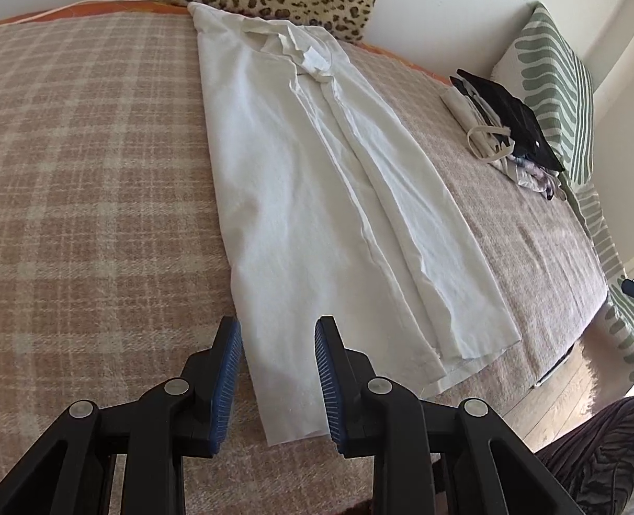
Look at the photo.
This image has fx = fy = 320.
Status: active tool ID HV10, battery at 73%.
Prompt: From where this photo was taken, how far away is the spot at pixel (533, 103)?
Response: 27.3 in

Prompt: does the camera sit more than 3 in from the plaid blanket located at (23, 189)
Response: Yes

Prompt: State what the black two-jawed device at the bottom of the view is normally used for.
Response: Gripping and picking up objects.

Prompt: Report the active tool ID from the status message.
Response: The active tool ID is HV10.

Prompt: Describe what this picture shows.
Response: Two black gripper jaws with ridged blue pads reach toward a white cloth garment laid on a plaid-covered surface, with a leopard-print item, a small pile of folded fabric and green-and-white patterned fabric beyond it.

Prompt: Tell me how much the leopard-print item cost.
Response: I can't tell its price from the photo.

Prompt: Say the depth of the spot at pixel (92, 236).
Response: 5.7 in

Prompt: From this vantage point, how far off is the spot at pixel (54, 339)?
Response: 4.3 in

